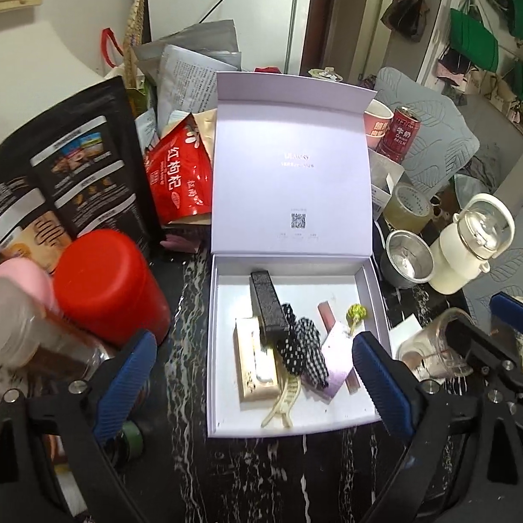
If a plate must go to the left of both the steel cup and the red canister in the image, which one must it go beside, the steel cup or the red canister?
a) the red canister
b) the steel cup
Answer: a
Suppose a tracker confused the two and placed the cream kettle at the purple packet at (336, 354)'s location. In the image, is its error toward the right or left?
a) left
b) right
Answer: a
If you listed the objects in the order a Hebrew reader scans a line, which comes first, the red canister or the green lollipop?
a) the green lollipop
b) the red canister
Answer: a
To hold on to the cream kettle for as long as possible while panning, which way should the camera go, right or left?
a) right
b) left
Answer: a
